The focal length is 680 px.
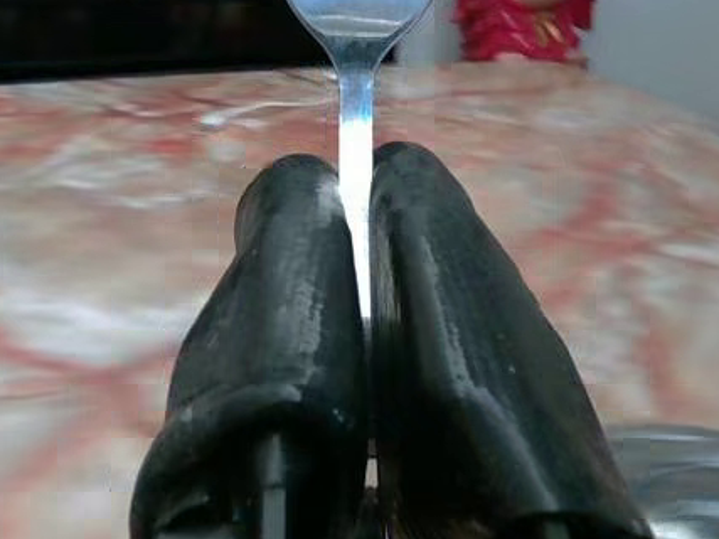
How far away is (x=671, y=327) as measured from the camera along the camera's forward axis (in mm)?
355

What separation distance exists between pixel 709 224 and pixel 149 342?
376 mm

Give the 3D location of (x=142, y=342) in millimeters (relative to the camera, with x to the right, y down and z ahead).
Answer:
(-104, 35, 320)

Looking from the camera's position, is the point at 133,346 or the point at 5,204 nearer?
the point at 133,346

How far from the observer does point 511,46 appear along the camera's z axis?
130.1 centimetres

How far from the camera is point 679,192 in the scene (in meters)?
0.520

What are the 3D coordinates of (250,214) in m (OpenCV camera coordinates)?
(-0.014, -0.007, 0.087)

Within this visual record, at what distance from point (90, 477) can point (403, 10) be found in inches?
8.36

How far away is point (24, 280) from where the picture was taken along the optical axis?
0.365 m

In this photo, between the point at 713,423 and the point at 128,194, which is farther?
the point at 128,194

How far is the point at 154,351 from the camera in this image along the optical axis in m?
0.315

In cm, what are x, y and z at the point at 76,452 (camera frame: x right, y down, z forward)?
(-11.0, 7.1, 25.8)

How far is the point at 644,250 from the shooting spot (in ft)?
1.405

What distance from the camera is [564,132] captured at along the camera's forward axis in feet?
2.098

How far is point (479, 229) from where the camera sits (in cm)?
8.0

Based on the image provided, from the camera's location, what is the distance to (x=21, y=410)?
10.87 inches

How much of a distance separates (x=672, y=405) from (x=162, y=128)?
0.475m

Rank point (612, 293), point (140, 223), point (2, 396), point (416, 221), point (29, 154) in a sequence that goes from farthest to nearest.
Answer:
point (29, 154), point (140, 223), point (612, 293), point (2, 396), point (416, 221)

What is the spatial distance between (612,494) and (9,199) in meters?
0.476

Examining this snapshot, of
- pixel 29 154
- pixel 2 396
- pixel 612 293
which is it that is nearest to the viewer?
pixel 2 396

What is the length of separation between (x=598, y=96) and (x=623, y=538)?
2.655ft

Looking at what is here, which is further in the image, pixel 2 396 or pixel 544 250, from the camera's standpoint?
pixel 544 250

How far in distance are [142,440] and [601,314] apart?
0.237 meters
